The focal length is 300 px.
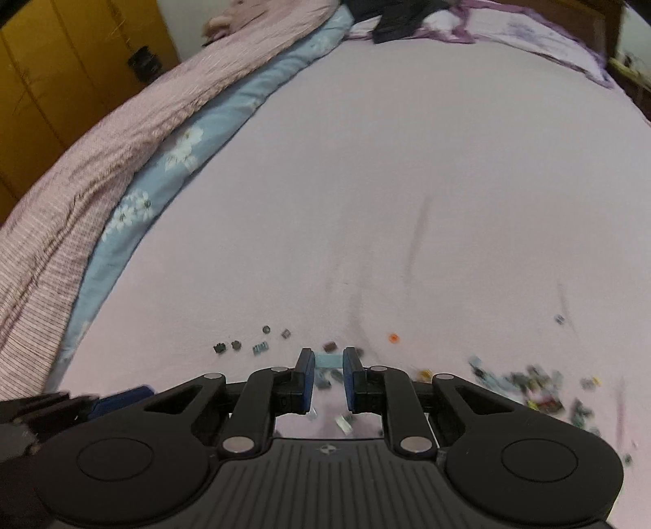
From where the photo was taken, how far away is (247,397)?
7.7 cm

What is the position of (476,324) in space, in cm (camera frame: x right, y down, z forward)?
(14.3, 3.9, 26.9)

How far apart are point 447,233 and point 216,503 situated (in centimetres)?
34.8

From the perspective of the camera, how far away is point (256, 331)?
1.008ft

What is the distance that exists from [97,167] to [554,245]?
69.1 centimetres

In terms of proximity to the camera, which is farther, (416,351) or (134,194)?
(134,194)

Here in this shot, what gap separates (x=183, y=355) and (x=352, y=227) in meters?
0.248

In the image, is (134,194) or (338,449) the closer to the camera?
(338,449)

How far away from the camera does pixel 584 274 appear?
270mm

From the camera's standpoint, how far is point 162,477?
41 millimetres

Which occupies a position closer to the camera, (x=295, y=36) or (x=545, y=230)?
(x=545, y=230)

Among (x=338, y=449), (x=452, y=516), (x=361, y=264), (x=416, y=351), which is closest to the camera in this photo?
(x=452, y=516)

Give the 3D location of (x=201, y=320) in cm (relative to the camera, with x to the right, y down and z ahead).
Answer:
(-14.6, 4.2, 32.7)

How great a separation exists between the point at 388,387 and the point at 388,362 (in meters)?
0.186

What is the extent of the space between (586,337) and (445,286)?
0.177 meters

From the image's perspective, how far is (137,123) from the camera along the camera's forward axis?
428 mm

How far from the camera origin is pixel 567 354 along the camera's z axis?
0.230m

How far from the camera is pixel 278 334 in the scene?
0.987 ft

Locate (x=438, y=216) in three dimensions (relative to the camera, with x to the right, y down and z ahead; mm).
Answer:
(135, -84, 350)

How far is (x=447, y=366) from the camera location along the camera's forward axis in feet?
0.828

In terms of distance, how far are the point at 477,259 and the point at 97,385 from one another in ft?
1.635

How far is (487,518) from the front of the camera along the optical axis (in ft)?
0.109

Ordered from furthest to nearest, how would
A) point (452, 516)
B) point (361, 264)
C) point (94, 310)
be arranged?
point (94, 310) > point (361, 264) > point (452, 516)
